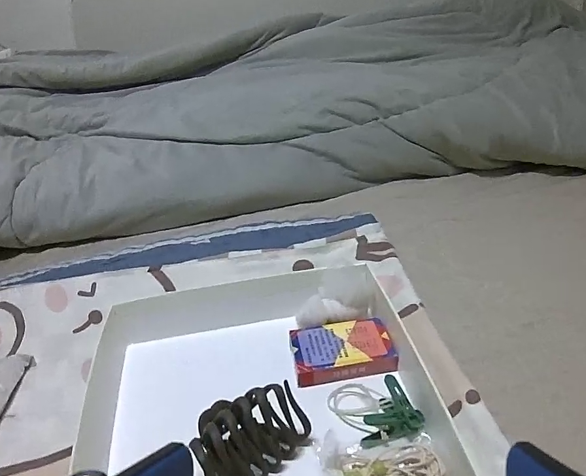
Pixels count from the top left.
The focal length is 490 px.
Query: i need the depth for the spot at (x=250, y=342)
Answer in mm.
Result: Estimated at 470mm.
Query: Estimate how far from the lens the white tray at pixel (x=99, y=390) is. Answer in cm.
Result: Estimated at 39.2cm.
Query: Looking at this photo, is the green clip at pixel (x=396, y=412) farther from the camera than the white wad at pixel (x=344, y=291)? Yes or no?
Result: no
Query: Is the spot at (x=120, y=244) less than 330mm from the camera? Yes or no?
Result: no
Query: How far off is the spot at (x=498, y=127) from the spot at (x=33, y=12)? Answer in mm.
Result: Just about 1150mm.
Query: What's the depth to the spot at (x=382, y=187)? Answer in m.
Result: I'd say 0.778m.
